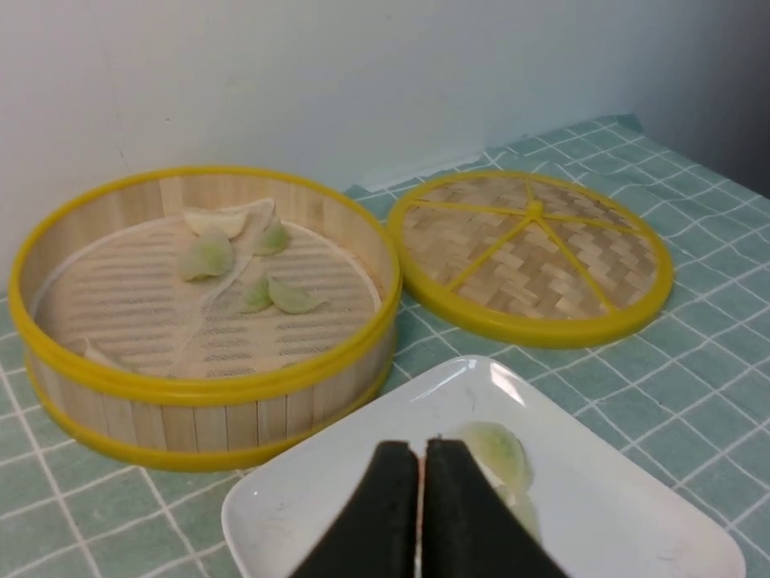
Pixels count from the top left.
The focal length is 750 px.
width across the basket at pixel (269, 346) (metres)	0.23
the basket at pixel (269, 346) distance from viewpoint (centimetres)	52
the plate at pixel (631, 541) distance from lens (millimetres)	453
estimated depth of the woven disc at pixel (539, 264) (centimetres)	64
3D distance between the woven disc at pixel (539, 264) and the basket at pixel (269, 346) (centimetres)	25
